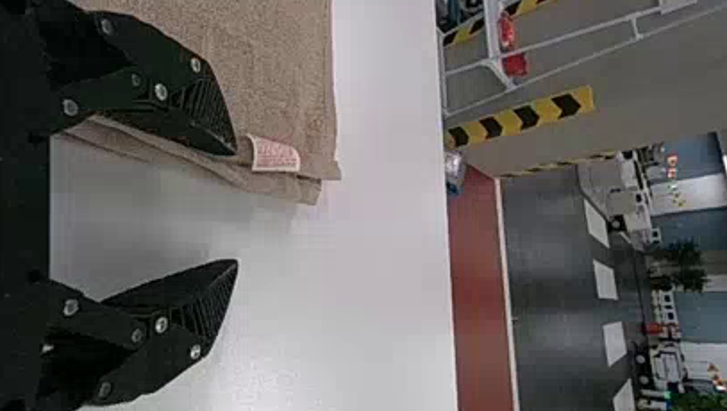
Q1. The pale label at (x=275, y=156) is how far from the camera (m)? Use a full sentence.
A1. From the lens, the pale label at (x=275, y=156) is about 0.225 metres away.

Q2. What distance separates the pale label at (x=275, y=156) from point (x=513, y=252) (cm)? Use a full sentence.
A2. A straight line from the pale label at (x=275, y=156) to point (x=513, y=252) would be 314.2 centimetres long.

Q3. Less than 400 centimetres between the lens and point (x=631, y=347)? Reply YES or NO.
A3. NO

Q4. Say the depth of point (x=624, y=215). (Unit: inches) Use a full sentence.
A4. Looking through the camera, point (x=624, y=215) is about 293.5 inches away.

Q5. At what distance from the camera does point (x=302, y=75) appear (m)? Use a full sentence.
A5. Along the camera's viewing axis, point (x=302, y=75) is 0.266 metres out.

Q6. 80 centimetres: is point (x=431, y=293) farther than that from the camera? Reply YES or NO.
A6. NO

